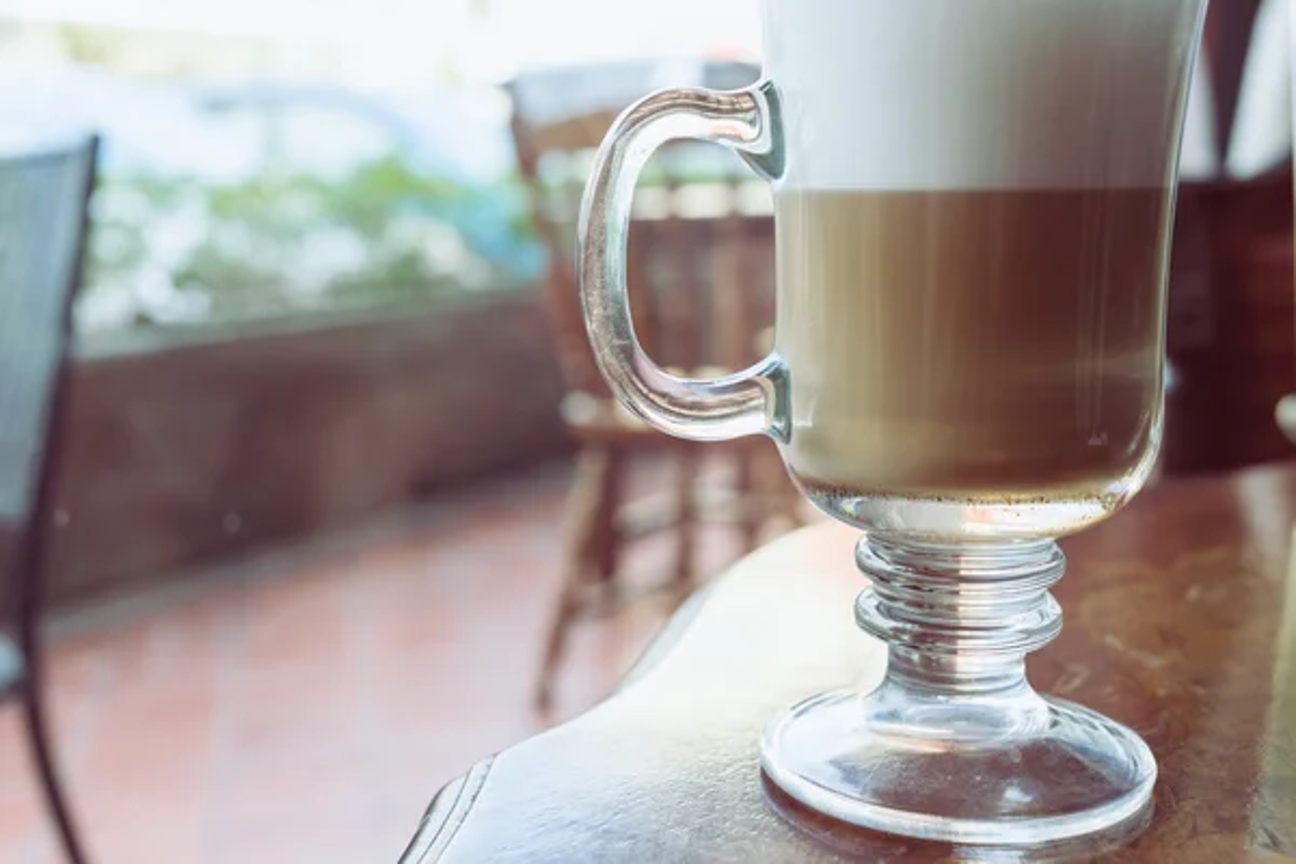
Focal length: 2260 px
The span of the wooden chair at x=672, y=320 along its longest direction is 0.89 meters.
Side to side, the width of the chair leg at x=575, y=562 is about 0.04 meters.
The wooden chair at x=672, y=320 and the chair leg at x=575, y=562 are 0.36 meters apart.
